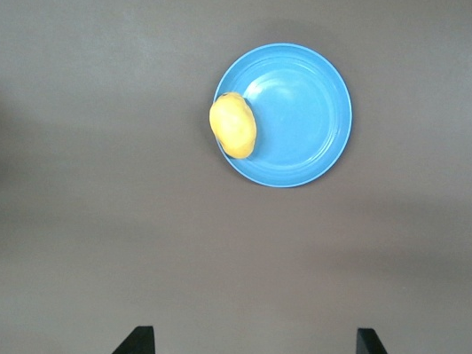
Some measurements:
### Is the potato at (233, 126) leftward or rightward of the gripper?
Left for the potato at (233, 126).

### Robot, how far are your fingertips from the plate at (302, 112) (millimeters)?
About 403 millimeters straight-line.

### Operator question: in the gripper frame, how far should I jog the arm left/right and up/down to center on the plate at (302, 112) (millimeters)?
Move the gripper 44 millimeters right and 164 millimeters up.

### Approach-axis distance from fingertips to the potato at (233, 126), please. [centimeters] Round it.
31 centimeters in the pointing direction.

